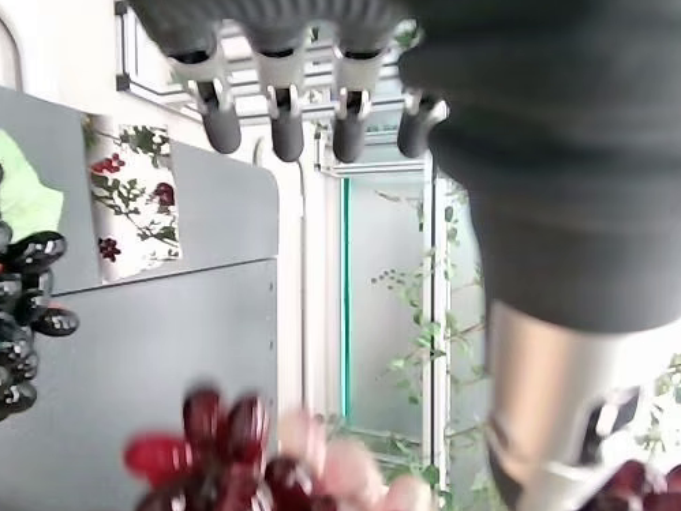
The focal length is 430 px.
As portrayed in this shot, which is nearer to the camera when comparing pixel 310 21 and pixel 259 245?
pixel 310 21

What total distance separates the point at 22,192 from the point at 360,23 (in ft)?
1.087

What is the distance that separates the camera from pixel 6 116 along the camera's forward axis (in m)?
0.306

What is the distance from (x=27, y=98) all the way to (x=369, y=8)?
1.137 ft

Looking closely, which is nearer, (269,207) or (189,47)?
(189,47)

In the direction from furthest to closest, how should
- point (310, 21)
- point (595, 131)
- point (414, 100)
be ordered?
1. point (414, 100)
2. point (310, 21)
3. point (595, 131)

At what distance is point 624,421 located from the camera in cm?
6.9

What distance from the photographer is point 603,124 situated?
4.9 cm

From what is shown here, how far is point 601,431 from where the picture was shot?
0.070 m

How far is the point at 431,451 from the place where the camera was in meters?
0.844

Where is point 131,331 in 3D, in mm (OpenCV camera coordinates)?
(-206, 75, 415)

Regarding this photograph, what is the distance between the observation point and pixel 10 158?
1.007 ft

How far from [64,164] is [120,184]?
0.059m

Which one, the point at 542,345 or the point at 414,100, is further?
the point at 414,100

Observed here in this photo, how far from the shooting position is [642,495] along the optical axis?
12.0cm

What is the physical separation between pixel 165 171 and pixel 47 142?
0.465ft

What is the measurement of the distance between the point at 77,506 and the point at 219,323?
264 millimetres

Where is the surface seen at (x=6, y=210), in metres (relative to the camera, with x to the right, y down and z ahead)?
(-0.238, -0.032, 0.304)

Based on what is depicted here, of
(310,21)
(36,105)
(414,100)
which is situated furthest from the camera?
(36,105)

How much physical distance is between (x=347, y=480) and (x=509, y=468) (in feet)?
0.230

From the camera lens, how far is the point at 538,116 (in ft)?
0.173

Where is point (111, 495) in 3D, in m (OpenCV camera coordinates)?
(-0.208, 0.218, 0.375)

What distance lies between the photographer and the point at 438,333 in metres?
0.847
